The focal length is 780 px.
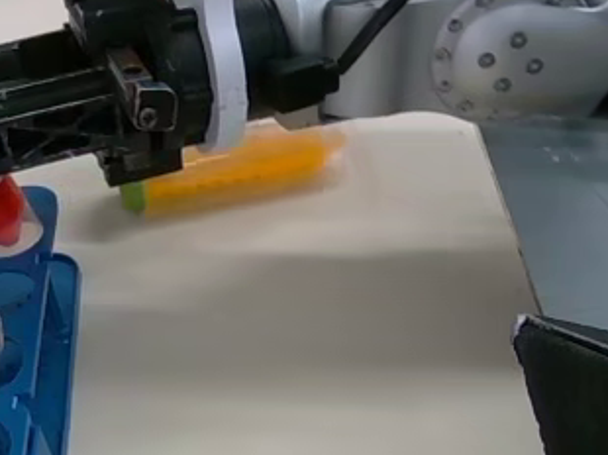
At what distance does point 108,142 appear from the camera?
259 mm

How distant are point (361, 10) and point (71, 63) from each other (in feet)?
0.338

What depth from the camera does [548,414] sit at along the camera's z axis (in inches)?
3.81

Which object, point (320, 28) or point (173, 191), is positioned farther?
point (173, 191)

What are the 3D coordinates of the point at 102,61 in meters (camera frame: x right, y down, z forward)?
(-0.066, -0.055, 0.254)

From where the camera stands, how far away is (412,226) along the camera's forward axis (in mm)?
357

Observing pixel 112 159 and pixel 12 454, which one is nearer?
pixel 12 454

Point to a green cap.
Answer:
(134, 197)

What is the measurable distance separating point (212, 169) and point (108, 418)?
14.2 cm

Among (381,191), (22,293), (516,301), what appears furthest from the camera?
(381,191)

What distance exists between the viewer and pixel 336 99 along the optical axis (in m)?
0.294

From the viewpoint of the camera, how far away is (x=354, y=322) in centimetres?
30.6

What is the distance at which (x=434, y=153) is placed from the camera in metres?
0.406

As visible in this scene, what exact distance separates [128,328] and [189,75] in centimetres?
10.9

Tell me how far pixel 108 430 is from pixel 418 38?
0.577 ft

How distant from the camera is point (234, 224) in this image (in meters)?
0.360

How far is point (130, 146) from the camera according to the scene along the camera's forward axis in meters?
0.264

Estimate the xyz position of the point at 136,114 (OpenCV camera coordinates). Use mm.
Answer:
(-53, -36, 245)
